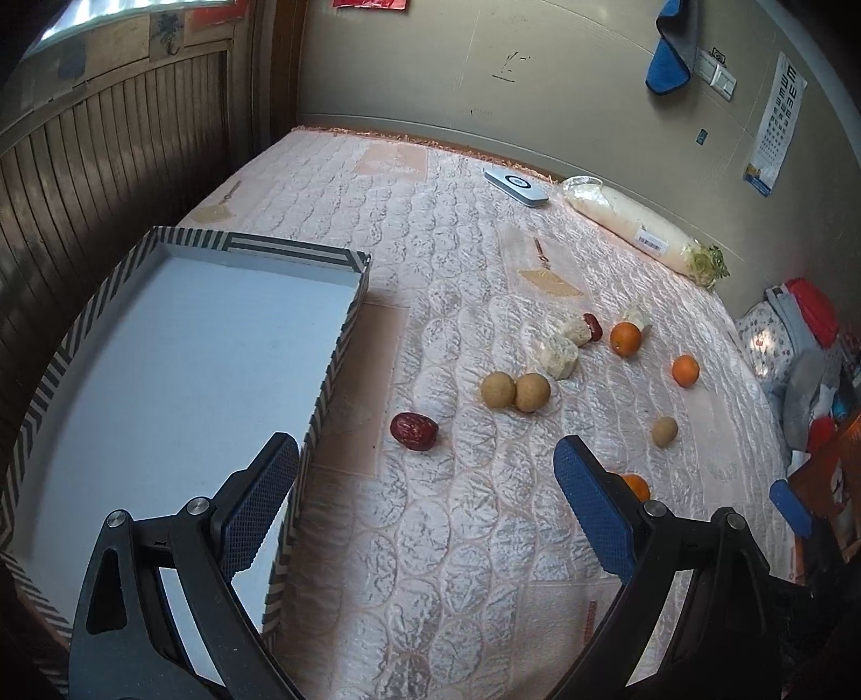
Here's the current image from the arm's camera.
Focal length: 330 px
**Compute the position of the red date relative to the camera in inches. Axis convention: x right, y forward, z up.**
(-0.3, 7.3, -1.8)

